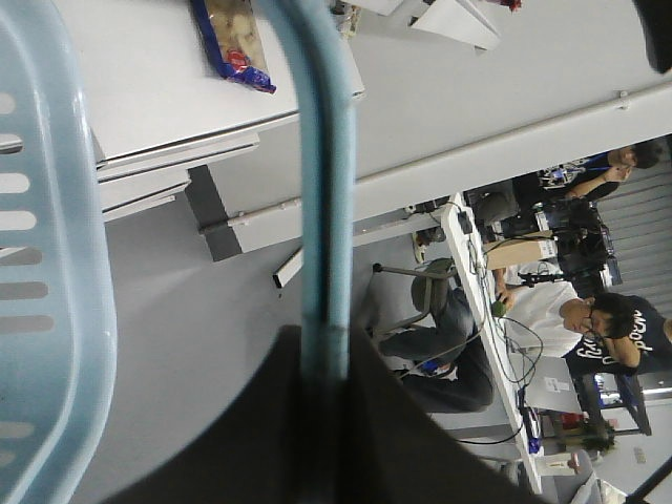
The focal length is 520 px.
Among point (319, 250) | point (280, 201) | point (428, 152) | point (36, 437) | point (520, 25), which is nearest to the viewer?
point (319, 250)

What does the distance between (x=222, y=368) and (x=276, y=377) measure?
1.511m

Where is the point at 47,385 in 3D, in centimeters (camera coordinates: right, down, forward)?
(-12.9, 7.3, 24.4)

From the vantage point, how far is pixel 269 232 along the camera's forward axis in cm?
150.5

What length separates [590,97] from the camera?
46.18 inches

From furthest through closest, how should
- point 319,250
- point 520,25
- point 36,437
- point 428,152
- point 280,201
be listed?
point 280,201
point 428,152
point 520,25
point 36,437
point 319,250

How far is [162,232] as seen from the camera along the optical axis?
1.436 metres

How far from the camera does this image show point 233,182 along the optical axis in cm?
147.9

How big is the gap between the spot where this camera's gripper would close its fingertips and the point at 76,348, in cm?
17.8

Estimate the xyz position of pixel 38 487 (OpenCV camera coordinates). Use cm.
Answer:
(-12.2, 11.0, 22.2)

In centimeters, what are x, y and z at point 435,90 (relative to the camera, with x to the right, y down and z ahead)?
(26.6, -33.4, 124.4)

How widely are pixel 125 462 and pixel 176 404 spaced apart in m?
0.192

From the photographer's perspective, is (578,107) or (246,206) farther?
(246,206)

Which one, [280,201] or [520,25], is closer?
[520,25]

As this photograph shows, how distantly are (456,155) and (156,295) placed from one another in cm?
85.3

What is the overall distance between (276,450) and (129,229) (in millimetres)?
1369

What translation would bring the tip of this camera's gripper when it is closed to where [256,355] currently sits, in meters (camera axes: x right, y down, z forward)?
(-0.218, 0.376, 1.554)

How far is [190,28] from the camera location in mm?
634

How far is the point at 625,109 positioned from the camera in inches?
45.64

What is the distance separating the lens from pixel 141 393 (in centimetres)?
126.2

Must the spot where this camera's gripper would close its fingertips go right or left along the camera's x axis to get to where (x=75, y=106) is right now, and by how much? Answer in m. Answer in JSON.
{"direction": "left", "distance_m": 0.113}

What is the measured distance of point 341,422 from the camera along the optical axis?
8.9 centimetres

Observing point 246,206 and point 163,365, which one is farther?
point 246,206

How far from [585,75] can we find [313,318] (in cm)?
125.7

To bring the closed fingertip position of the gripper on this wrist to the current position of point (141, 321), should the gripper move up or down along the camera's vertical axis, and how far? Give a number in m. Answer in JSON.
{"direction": "down", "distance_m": 0.202}

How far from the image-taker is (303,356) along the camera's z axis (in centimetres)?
9.5
